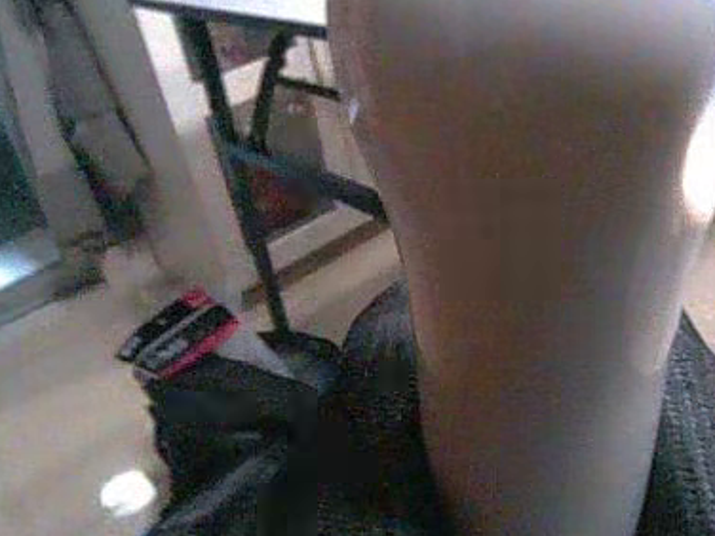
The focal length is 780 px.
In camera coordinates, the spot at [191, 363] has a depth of 946 millimetres.
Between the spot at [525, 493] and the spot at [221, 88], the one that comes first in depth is the spot at [525, 493].
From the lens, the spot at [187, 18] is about 1001 millimetres away.
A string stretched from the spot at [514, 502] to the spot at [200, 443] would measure 920 millimetres.
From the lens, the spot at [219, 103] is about 1082 millimetres away.
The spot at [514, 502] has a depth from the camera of 57 millimetres.
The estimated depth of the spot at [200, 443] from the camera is 937 millimetres.
